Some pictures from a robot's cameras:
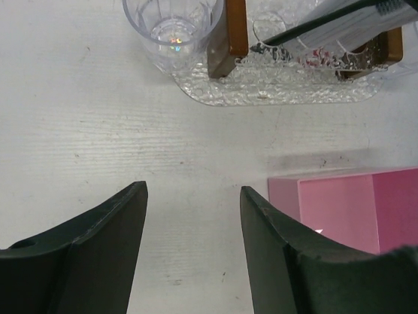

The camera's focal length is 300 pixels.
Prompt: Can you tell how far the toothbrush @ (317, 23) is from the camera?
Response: 23.5 cm

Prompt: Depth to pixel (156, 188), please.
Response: 32.3 cm

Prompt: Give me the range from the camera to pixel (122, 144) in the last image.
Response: 31.7 cm

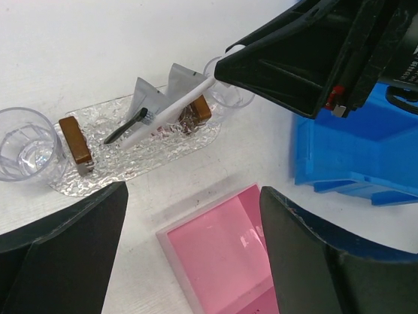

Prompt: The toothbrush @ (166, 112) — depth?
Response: 26.8 cm

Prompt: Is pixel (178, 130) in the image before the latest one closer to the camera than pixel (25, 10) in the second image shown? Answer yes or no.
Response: yes

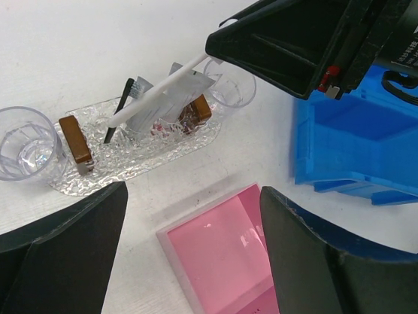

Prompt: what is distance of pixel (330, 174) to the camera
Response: 45.1 cm

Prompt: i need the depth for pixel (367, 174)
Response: 59.2 cm

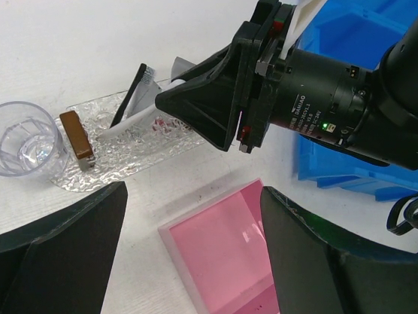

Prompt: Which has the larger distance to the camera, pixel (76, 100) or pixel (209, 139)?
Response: pixel (76, 100)

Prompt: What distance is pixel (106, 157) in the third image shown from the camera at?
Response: 42.7 cm

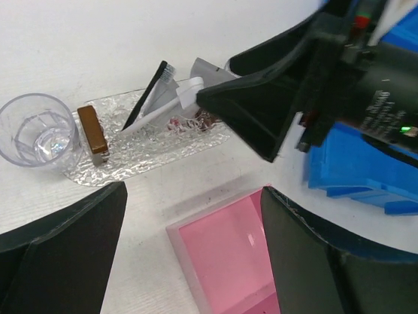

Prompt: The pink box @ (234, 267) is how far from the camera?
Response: 44.1 cm

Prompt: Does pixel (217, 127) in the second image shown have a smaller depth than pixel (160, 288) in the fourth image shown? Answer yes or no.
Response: no

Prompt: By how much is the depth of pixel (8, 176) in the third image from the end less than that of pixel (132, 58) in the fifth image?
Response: 12.8 cm

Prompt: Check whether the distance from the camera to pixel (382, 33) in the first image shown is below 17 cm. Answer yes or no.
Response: no

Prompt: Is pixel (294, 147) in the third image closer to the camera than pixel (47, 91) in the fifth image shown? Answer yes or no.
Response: no

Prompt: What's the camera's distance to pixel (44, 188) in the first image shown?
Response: 29.7 cm

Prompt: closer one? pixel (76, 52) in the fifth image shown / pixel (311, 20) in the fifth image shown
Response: pixel (311, 20) in the fifth image shown

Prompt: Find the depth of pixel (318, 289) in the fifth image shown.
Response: 7.5 cm

